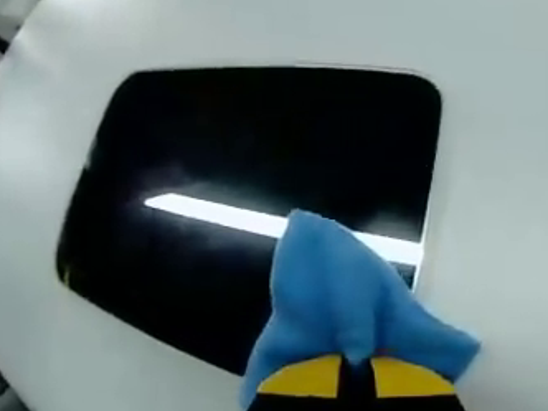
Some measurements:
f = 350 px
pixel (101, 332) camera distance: 18.9 centimetres
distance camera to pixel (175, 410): 15.7 centimetres
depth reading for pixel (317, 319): 11.7 centimetres
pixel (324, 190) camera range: 15.4 centimetres
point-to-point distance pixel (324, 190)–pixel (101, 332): 16.1 centimetres
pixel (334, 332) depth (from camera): 11.2 centimetres
